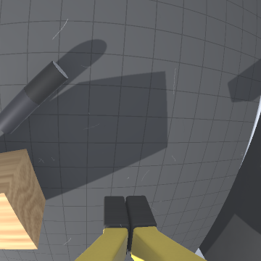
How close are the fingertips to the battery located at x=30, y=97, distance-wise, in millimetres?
77 millimetres
